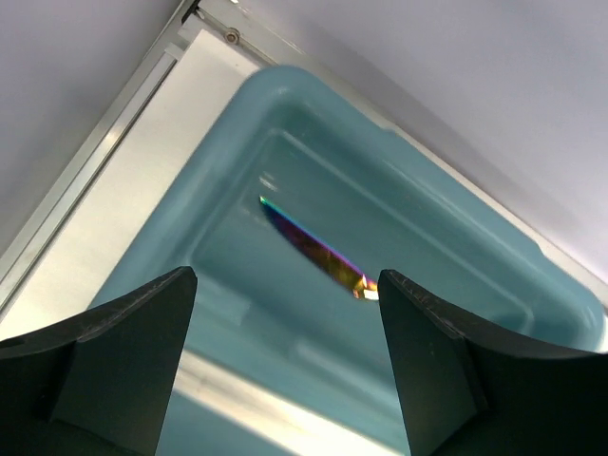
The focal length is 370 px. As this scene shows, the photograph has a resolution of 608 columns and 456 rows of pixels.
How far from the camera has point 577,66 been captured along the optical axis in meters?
0.191

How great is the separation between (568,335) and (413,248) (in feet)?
0.394

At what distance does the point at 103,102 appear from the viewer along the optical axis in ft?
0.903

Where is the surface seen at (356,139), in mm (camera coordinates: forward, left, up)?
(210, -32, 54)

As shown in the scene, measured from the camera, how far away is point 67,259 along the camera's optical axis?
0.834 feet

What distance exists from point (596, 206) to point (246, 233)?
27.0 cm

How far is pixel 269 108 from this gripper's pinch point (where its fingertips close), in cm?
10.0

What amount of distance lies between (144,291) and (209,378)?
0.588 feet

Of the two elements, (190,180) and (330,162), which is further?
(330,162)

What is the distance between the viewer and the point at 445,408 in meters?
0.083

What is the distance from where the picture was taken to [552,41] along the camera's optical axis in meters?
0.185

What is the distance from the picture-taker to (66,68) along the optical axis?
8.76 inches

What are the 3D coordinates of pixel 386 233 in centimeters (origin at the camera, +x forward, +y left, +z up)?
(27.6, -6.4, 0.0)

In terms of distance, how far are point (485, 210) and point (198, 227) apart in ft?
0.591

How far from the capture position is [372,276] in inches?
11.56

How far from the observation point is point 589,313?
0.816ft

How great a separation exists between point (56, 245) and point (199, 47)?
17.6cm

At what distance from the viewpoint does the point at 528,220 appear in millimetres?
348

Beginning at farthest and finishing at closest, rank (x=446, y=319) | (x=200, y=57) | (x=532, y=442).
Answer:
1. (x=200, y=57)
2. (x=446, y=319)
3. (x=532, y=442)

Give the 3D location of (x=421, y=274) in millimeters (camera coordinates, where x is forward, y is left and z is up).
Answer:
(292, -95, -32)

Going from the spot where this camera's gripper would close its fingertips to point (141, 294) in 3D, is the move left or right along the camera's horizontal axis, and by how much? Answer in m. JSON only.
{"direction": "left", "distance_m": 0.042}

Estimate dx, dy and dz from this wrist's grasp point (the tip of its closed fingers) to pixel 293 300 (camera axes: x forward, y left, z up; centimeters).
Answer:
(13.4, 0.0, -3.4)

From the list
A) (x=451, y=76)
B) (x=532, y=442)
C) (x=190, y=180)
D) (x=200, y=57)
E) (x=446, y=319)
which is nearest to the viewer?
(x=532, y=442)

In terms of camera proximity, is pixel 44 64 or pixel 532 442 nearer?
pixel 532 442

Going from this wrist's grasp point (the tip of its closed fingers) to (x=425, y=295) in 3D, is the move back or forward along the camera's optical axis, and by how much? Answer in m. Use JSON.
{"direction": "back", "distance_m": 0.040}

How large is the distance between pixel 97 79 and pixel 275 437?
0.958 ft
